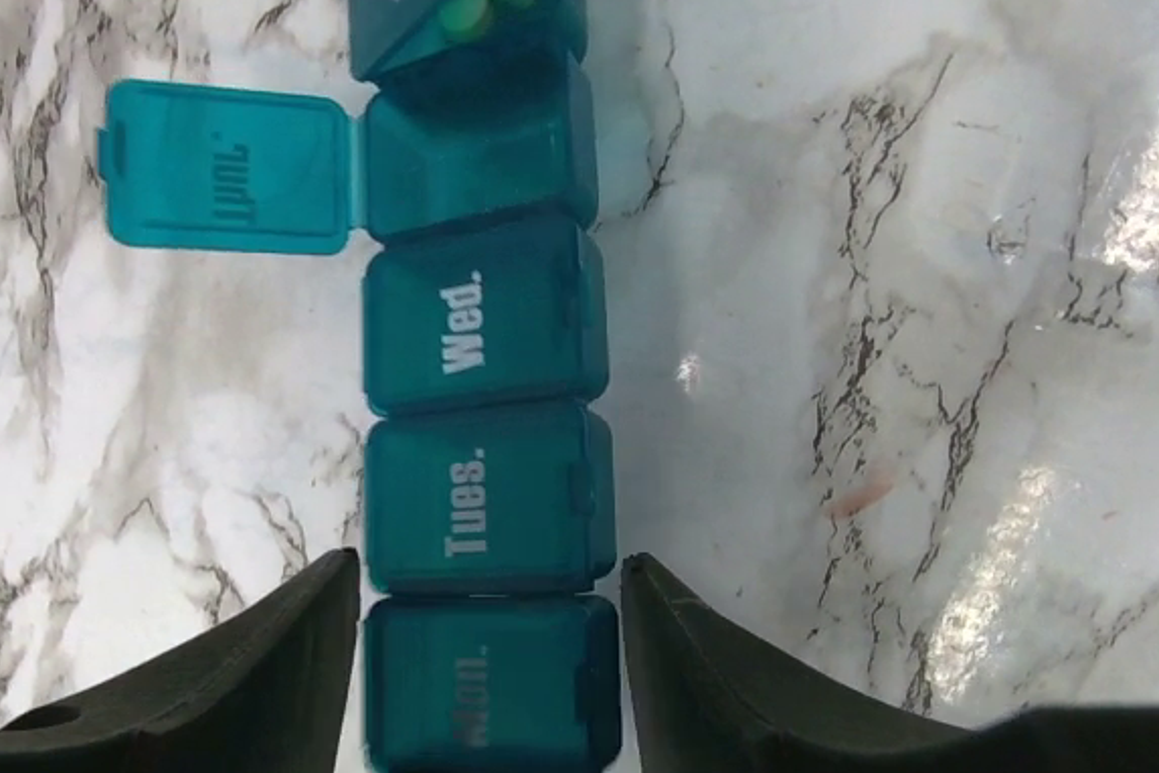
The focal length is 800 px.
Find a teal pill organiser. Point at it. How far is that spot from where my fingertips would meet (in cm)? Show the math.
Where the fingertips would meet: at (489, 573), depth ≈ 14.9 cm
Teal pill organiser: at (488, 502), depth ≈ 12.8 cm
Ahead = object depth - fingertip depth = 12.8 - 14.9 = -2.1 cm
Right of the fingertips ≈ 0.1 cm
Down from the fingertips ≈ -1.4 cm
Distance = √(ahead² + right² + down²) = √((-2.1)² + 0.1² + (-1.4)²) = 2.5 cm
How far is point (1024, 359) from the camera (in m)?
0.14
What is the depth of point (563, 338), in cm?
12.3
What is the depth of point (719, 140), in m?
0.15
